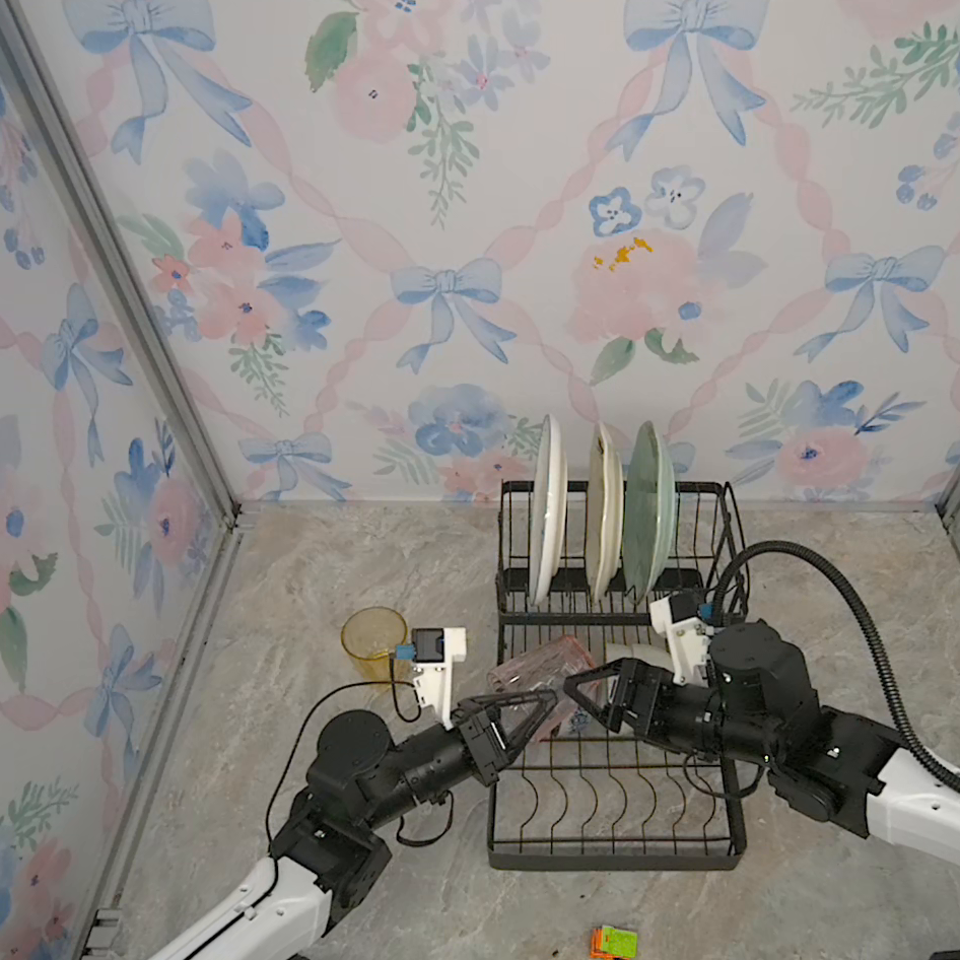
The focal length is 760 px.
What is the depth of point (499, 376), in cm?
108.3
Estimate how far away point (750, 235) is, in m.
0.935
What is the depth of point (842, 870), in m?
0.872
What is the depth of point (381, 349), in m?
1.049
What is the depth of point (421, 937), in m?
0.822
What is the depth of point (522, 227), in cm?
93.0
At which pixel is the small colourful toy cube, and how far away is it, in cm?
(606, 942), 79.3 cm
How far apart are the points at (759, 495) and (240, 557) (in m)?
0.838
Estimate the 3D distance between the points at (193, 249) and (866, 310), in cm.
86.6
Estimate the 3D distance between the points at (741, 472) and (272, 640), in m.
0.767
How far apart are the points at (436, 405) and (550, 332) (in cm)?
20.5
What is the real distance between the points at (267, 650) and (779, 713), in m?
0.734
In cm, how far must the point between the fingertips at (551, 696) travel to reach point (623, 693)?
8.9
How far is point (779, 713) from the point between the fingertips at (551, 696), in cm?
22.4
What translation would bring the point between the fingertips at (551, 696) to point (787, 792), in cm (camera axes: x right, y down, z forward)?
18.1, 5.3, -13.9
